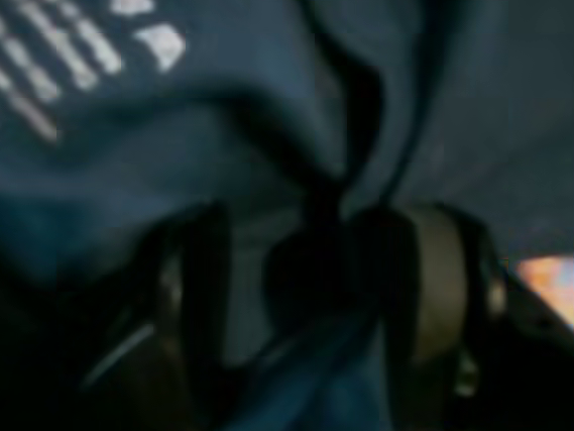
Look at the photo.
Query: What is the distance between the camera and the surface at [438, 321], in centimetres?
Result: roughly 8.4 centimetres
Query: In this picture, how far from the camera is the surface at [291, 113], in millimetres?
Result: roughly 118 millimetres
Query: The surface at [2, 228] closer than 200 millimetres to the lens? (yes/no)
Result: yes
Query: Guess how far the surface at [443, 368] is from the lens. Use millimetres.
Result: roughly 85 millimetres
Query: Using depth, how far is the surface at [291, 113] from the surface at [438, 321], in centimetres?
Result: roughly 5.6 centimetres
